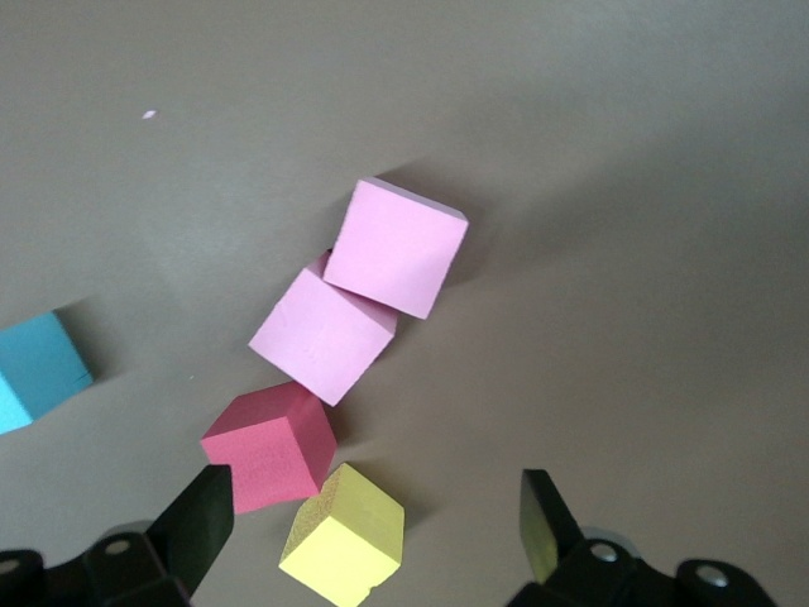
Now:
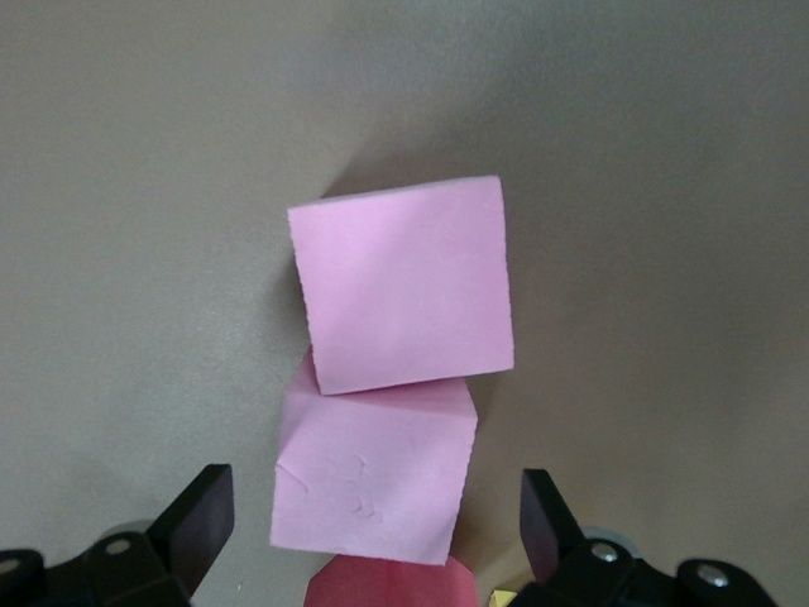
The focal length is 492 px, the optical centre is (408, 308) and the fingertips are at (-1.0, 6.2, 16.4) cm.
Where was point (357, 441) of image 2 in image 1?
[326, 315]
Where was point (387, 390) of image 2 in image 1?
[357, 296]
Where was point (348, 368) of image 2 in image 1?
[343, 273]
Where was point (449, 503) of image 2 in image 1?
[353, 373]
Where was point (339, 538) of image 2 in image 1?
[287, 361]
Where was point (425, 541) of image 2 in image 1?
[329, 388]
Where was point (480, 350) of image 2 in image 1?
[414, 301]
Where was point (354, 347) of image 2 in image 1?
[353, 264]
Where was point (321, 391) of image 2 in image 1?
[323, 277]
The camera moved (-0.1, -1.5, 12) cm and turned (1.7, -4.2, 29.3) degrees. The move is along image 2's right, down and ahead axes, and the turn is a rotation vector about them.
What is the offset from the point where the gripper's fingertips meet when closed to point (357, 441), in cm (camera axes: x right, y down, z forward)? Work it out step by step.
In image 1: (326, 315)
Lens distortion: small
Corrected for the turn = (326, 315) rotated by (-1.7, 4.2, -29.3) degrees = (378, 359)
Shift in y = 359 - 441 = -82 px
Pixels from centre = 359 - 308 = 51 px
Depth = (focal length · move down - pixels from centre · move ahead) / shift = (492 · (-1.5) - 51 · 12) / (-82) = (-738 - 612) / (-82) = -1350 / (-82) = 16.5 cm
Right of the camera = (x - centre x) · depth / focal length = (357 - 408) · 16.5 / 492 = -1.7 cm
Down from the camera = (y - centre y) · depth / focal length = (441 - 308) · 16.5 / 492 = 4.5 cm
From the fingertips = (right, down, depth) - fingertips = (-1.7, 4.5, 16.5) - (-1.0, 6.2, 16.4) = (-0.7, -1.7, 0.1) cm
Would closing now pinch that exact spot? maybe
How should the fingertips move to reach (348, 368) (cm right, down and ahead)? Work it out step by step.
In image 1: (343, 273)
Lens distortion: small
Corrected for the turn = (343, 273) rotated by (-1.7, 4.2, -29.3) degrees = (373, 314)
Shift in y = 314 - 368 = -54 px
Pixels from centre = 314 - 308 = 6 px
Depth = (focal length · move down - pixels from centre · move ahead) / shift = (492 · (-1.5) - 6 · 12) / (-54) = (-738 - 72) / (-54) = -810 / (-54) = 15.0 cm
Right of the camera = (x - centre x) · depth / focal length = (348 - 408) · 15.0 / 492 = -1.8 cm
Down from the camera = (y - centre y) · depth / focal length = (368 - 308) · 15.0 / 492 = 1.8 cm
From the fingertips = (right, down, depth) - fingertips = (-1.8, 1.8, 15.0) - (-1.0, 6.2, 16.4) = (-0.8, -4.4, -1.4) cm
Would closing now pinch that exact spot? no
